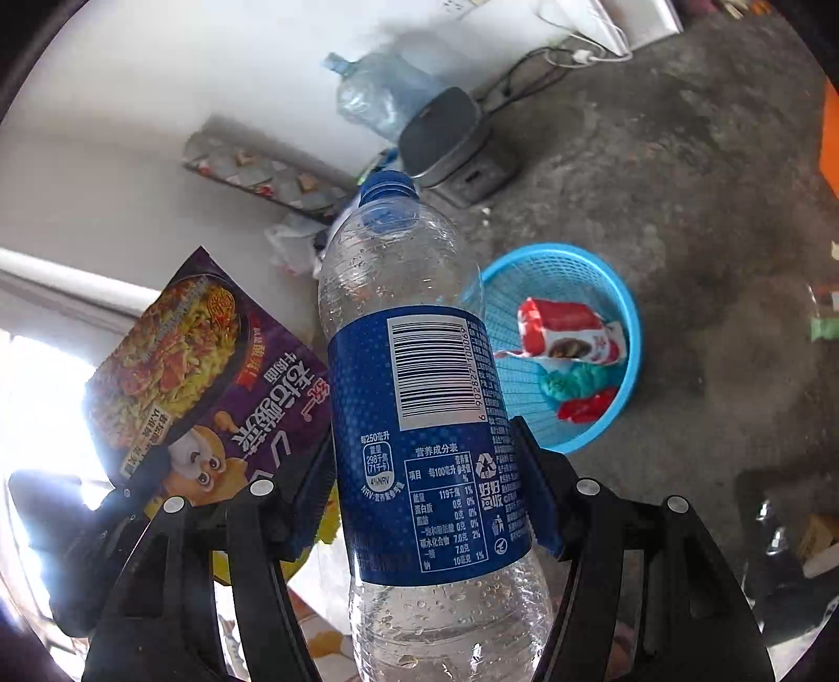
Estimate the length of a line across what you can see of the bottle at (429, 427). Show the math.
Actual size ≈ 5.4 cm
Endpoints: (334, 437), (506, 420)
Size in the image = sqrt((506 - 334)^2 + (437 - 420)^2) = 173 px
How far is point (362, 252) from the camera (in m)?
0.112
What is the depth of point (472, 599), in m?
0.066
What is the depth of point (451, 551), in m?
0.071
